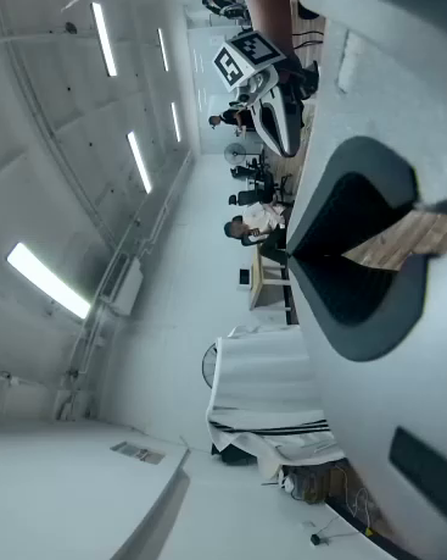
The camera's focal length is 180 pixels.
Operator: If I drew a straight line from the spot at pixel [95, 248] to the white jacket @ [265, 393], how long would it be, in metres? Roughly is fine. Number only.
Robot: 3.3
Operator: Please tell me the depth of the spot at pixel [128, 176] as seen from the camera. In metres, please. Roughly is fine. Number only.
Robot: 3.7
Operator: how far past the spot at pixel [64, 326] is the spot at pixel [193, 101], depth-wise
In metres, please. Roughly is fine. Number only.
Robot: 2.7
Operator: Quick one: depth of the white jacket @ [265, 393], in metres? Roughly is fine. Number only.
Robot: 0.5
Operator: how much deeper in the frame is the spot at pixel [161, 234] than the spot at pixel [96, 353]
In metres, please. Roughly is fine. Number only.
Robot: 1.6
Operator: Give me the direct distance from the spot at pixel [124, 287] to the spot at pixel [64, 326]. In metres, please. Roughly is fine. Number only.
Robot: 1.1
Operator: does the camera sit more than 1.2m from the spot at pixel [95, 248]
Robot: yes
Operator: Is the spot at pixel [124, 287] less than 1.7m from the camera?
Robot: no
